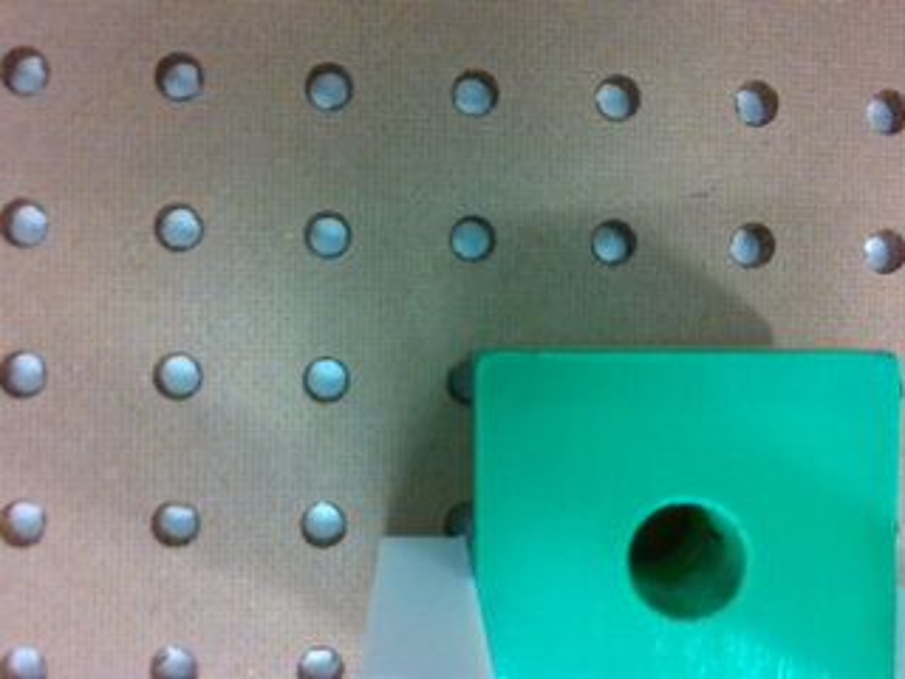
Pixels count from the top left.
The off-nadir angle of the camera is 5 degrees.
